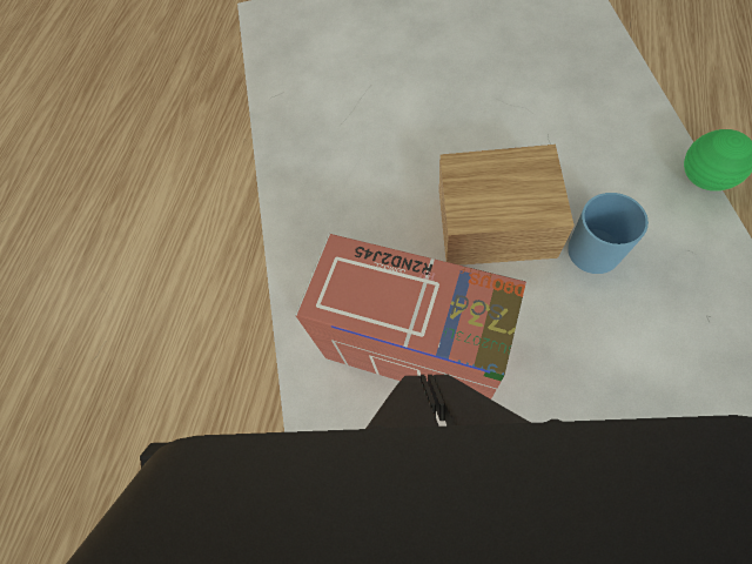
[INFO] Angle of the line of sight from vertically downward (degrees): 25
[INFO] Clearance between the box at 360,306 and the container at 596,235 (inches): 2.8
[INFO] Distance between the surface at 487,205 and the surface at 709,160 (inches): 6.2
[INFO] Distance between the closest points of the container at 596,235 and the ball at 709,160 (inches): 2.6
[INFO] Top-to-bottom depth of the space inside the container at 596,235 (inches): 1.6
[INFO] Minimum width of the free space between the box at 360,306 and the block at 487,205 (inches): 1.5
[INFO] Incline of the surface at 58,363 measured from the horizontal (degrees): 0
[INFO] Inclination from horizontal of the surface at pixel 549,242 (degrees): 90
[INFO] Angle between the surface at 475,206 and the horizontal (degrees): 0
